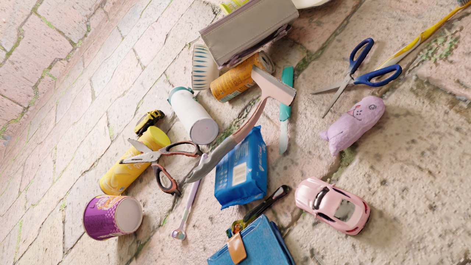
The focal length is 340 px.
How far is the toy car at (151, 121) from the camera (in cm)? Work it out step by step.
Opposite edges: (134, 132), (161, 110)
Physical size across the view ≈ 9.4 cm
Size in the image = √((161 − 134)² + (132 − 110)²) = 35 px
Distance = focal length × physical size ÷ size in the image = 340 × 9.4 ÷ 35 = 91.3 cm
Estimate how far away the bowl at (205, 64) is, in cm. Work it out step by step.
Opposite edges: (204, 45), (204, 89)
Physical size across the view ≈ 11.4 cm
Size in the image = 89 − 45 = 44 px
Distance = focal length × physical size ÷ size in the image = 340 × 11.4 ÷ 44 = 88.1 cm
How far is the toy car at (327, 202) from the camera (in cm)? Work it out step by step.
Opposite edges: (298, 185), (366, 223)
Physical size across the view ≈ 11.0 cm
Size in the image = √((366 − 298)² + (223 − 185)²) = 78 px
Distance = focal length × physical size ÷ size in the image = 340 × 11.0 ÷ 78 = 47.9 cm
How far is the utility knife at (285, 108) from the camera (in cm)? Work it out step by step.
Opposite edges: (288, 65), (282, 153)
Physical size across the view ≈ 17.2 cm
Size in the image = √((288 − 282)² + (153 − 65)²) = 88 px
Distance = focal length × physical size ÷ size in the image = 340 × 17.2 ÷ 88 = 66.5 cm
